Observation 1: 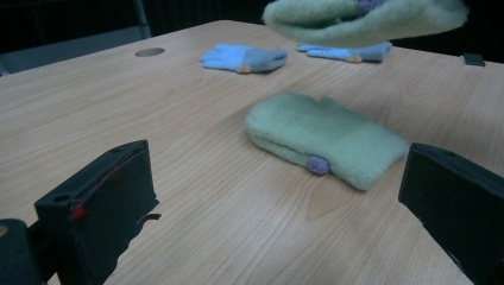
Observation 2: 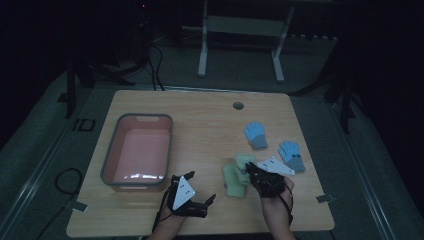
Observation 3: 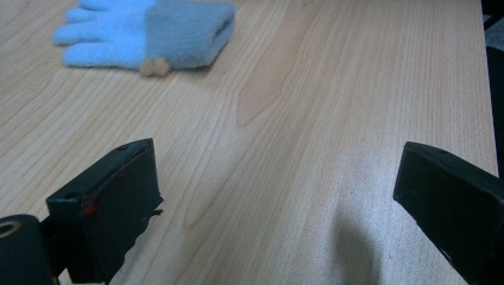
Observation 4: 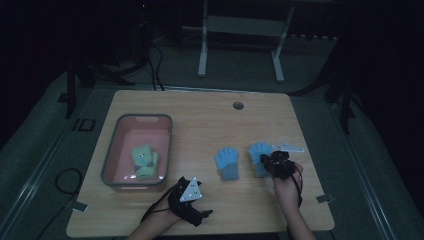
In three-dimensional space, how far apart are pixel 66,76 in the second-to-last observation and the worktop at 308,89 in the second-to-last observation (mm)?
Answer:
156 mm
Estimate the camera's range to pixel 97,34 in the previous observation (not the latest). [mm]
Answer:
177 mm
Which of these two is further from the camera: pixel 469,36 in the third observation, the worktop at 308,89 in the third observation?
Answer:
pixel 469,36 in the third observation
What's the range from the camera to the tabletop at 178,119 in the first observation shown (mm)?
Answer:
254 mm
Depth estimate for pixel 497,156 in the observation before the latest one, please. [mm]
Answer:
140 mm
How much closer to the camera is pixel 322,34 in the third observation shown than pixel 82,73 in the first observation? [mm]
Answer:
188 mm
